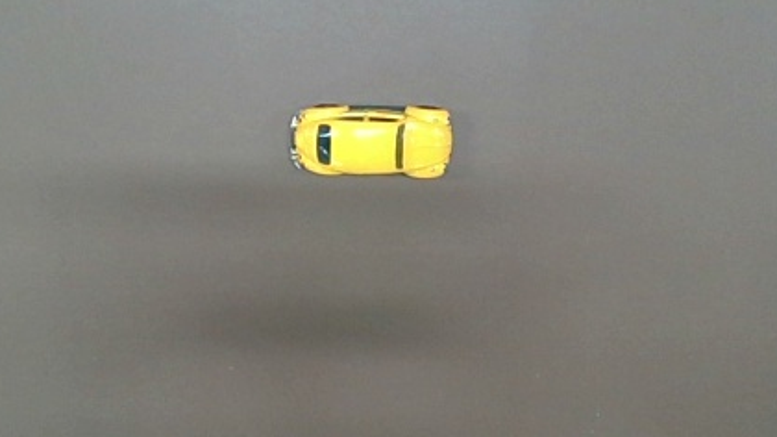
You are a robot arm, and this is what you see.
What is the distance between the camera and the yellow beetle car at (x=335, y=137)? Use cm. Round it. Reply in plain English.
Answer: From where the picture was taken, the yellow beetle car at (x=335, y=137) is about 47 centimetres away.
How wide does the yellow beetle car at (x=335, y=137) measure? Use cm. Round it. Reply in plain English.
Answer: To fit around the yellow beetle car at (x=335, y=137), the fingers should spread 5 centimetres.
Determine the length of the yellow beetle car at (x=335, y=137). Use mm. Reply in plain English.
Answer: At its longest, the yellow beetle car at (x=335, y=137) measures roughly 107 millimetres.
